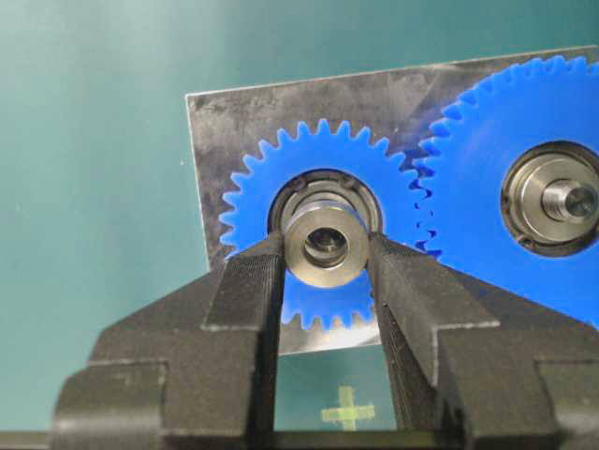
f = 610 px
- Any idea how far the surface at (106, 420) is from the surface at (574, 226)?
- 5.8 inches.
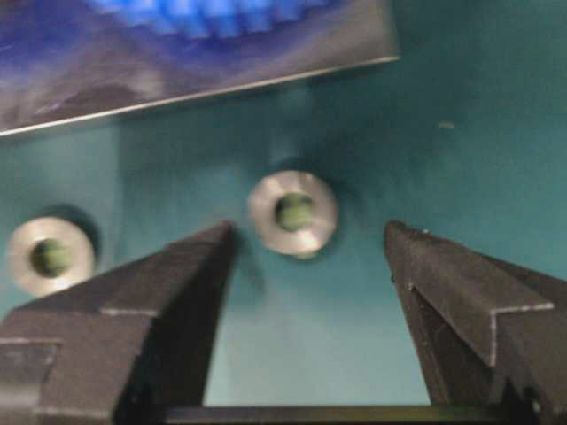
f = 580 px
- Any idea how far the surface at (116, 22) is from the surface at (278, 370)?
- 4.3 inches.
